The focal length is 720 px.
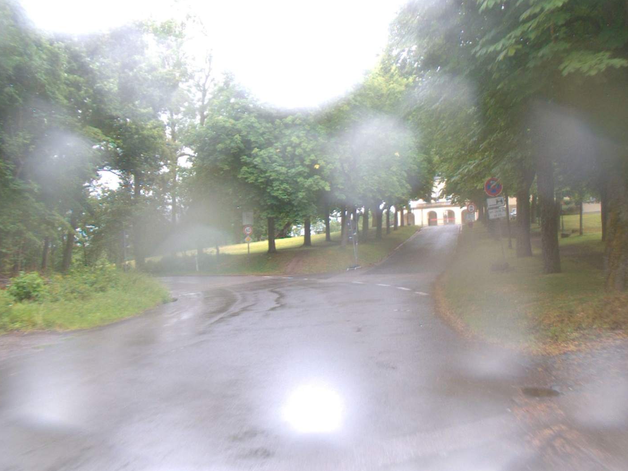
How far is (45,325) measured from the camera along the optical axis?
17.0 m

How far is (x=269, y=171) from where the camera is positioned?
4489 cm

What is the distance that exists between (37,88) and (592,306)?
78.7 ft

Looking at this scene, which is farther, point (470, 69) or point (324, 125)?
point (324, 125)

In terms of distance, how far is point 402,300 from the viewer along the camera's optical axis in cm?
2027

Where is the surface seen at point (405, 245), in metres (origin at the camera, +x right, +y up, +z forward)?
(8.38, -0.87, 66.17)

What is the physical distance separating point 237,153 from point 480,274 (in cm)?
2546

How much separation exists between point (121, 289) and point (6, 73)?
9926mm

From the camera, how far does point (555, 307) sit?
1222 centimetres

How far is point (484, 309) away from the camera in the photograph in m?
14.6

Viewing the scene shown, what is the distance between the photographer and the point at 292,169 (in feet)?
154

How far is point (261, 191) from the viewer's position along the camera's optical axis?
4995cm

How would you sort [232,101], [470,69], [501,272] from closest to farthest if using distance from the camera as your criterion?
[470,69]
[501,272]
[232,101]

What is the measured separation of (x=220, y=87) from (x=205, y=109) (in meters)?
6.71

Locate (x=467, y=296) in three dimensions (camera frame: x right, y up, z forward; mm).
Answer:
(3814, -1444, 17985)

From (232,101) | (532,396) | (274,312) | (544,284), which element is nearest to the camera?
(532,396)

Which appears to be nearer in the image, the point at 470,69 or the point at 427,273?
the point at 470,69

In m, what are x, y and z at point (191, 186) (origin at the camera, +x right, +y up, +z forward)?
(-8.52, 3.28, 50.32)

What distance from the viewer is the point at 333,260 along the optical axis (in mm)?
46349

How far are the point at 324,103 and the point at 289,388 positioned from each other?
40797mm

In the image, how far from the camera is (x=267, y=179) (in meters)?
44.9

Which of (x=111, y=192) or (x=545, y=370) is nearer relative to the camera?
(x=545, y=370)

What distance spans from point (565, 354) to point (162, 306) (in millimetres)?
17848
